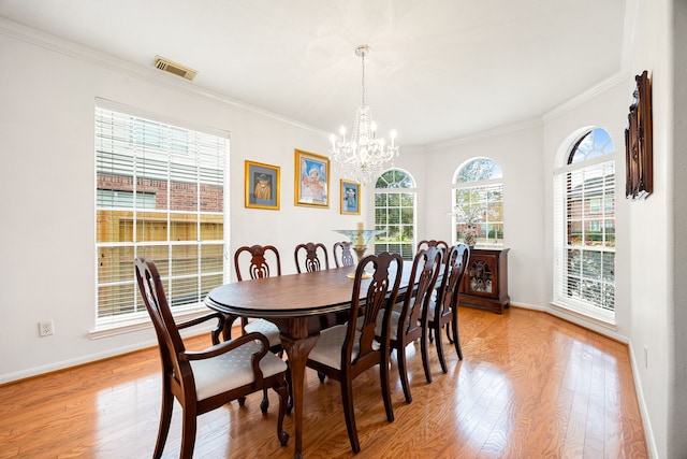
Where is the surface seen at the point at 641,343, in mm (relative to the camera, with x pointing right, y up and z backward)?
(1983, -757, -1977)

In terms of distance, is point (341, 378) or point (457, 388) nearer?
point (341, 378)

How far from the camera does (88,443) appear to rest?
5.45 ft

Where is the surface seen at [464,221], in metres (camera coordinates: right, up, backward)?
(2.07, 0.13, -5.08)

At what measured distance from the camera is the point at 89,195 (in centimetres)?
263

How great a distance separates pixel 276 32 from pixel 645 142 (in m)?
2.48

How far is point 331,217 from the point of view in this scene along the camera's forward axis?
16.1 ft

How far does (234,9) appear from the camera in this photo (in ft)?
6.85

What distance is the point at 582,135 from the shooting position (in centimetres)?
374

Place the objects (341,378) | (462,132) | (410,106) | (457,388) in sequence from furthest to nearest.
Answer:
(462,132), (410,106), (457,388), (341,378)

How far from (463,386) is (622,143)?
2.96 metres

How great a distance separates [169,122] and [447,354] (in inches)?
144

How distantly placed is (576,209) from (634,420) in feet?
8.85

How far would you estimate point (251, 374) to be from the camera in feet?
4.88

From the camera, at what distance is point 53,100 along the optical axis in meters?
2.45

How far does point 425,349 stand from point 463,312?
7.38 feet

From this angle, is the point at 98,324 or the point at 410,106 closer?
the point at 98,324

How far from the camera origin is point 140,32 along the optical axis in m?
2.34

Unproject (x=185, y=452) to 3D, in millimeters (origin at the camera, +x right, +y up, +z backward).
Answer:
(-685, -961, -1284)

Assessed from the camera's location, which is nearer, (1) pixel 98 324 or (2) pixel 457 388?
(2) pixel 457 388

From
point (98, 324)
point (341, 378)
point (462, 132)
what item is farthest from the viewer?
point (462, 132)

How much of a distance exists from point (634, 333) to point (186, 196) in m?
4.39

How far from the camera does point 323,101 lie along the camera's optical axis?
3633 mm
